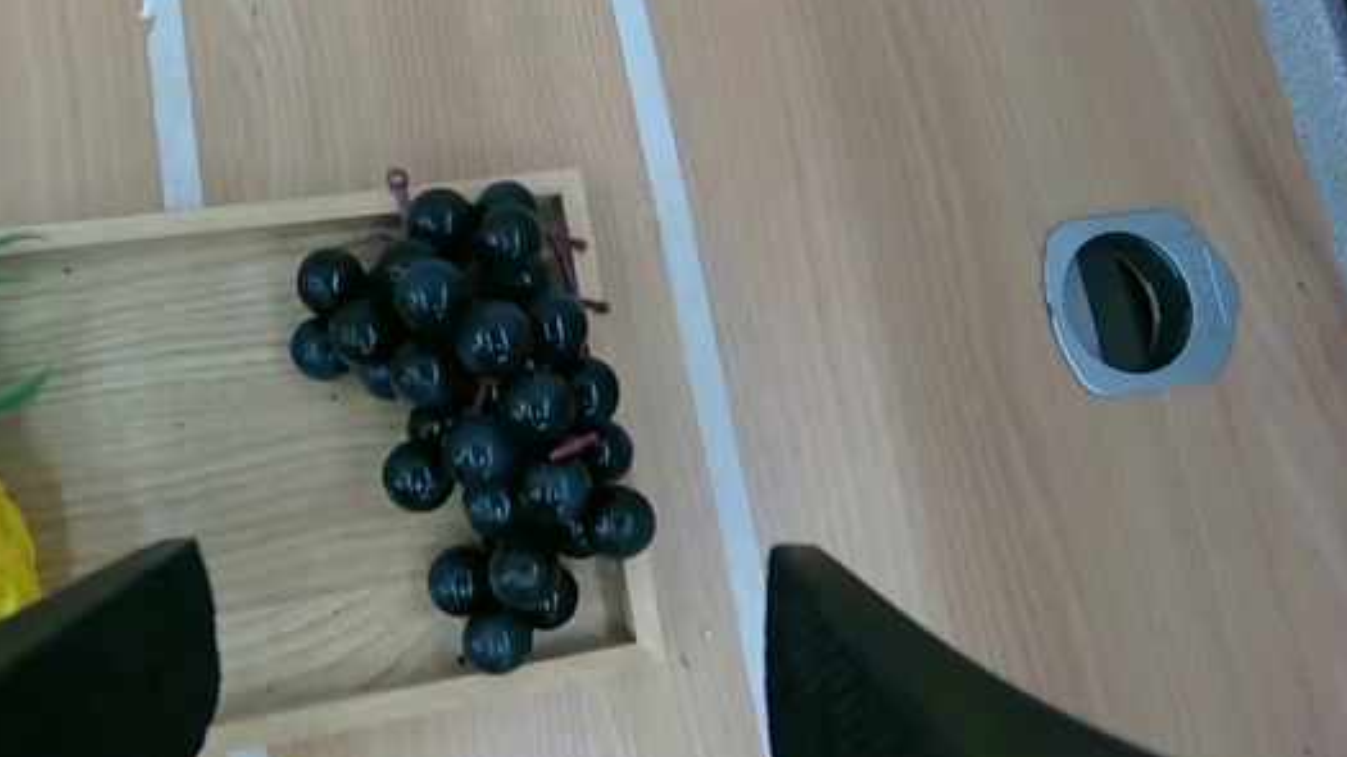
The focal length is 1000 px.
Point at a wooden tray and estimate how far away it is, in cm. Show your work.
Location: (175, 424)
Edges: (249, 206), (350, 724)
Apparent size = √((350 - 249)² + (724 - 206)²) = 528 px
True size ≈ 15.8 cm
Distance from the camera = focal length × true size / apparent size = 1000 × 15.8 / 528 = 29.9 cm
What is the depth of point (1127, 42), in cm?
40.1
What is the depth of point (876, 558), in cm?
34.3
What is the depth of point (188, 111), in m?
0.34
